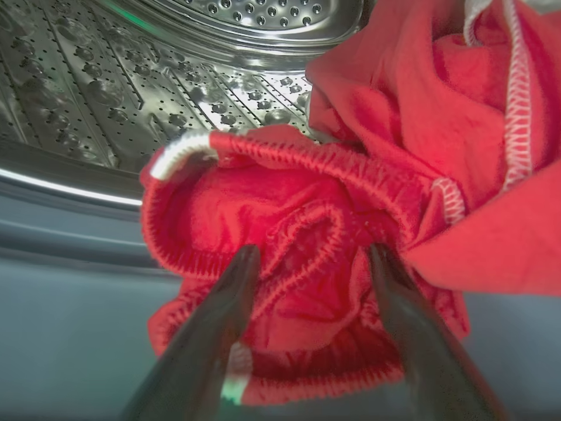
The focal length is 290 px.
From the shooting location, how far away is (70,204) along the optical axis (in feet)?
0.432

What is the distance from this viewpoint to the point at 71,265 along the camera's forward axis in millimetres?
120

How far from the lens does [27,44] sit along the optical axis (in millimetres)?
267

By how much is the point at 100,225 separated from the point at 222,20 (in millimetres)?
305

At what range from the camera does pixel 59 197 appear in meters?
0.132

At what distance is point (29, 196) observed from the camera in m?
0.128

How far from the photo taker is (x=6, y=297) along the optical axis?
10.4cm

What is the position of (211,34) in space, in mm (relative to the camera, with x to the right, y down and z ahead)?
(-78, -203, 344)

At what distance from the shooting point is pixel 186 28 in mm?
345

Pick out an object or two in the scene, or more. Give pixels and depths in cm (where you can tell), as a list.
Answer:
- steel drum (86, 88)
- grey gasket (27, 233): 12.0 cm

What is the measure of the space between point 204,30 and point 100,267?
32.0 cm

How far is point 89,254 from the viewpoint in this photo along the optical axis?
12.5cm

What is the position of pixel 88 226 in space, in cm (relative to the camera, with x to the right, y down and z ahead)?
(-8.2, 0.7, 13.0)
